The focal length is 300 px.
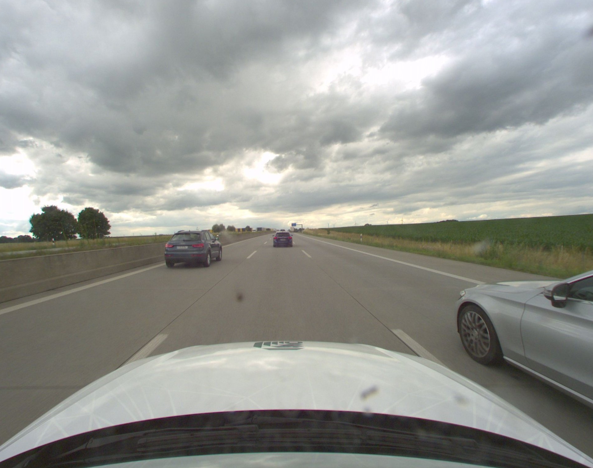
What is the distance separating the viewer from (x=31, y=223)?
46.3m

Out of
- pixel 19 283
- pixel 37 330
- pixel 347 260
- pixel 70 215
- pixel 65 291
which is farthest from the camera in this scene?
pixel 70 215

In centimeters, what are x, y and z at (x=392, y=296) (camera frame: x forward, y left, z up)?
(700, -216, -139)

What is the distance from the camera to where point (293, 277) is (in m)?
9.47

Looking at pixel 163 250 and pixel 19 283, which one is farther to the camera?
pixel 163 250

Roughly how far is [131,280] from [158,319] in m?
4.85

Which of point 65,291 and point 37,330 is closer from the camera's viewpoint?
point 37,330

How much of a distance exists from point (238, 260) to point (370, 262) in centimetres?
650

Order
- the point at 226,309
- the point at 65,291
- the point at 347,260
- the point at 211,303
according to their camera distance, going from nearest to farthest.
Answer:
the point at 226,309
the point at 211,303
the point at 65,291
the point at 347,260

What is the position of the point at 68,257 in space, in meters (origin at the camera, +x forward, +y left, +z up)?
(8.47, 6.80, -0.69)

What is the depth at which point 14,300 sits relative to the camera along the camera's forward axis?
20.9ft

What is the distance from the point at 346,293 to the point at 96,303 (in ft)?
18.3

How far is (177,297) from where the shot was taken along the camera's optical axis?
6.70 m

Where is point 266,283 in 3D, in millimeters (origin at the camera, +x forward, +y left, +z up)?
(8634, 861, -1401)

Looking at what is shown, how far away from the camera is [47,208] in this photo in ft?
154

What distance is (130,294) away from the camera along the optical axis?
7.00 metres

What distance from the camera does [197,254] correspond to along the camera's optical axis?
10901mm

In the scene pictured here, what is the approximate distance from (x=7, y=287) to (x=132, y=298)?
289 centimetres

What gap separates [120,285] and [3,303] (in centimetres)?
248

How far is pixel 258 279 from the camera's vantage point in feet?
30.4

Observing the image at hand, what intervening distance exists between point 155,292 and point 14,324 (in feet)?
9.45

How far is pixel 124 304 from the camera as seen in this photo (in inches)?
238

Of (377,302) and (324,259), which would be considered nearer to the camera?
(377,302)
